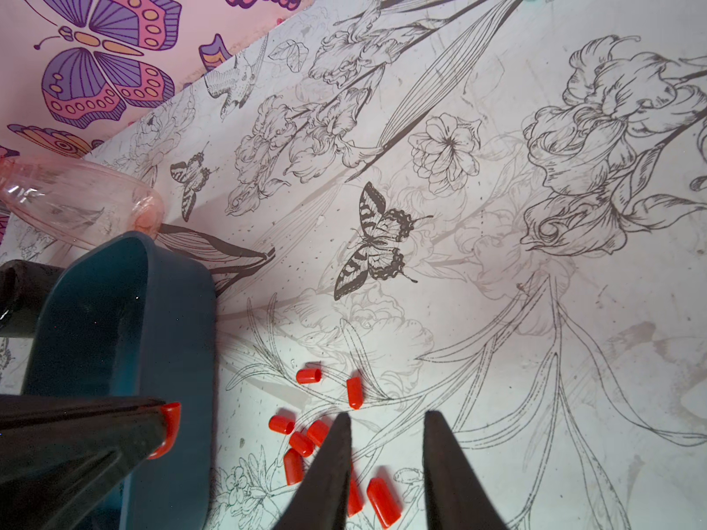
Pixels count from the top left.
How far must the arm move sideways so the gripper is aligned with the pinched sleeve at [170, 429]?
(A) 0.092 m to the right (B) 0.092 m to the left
B
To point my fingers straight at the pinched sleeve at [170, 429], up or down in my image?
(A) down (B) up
A
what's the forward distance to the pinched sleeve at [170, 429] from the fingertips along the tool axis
0.019 m
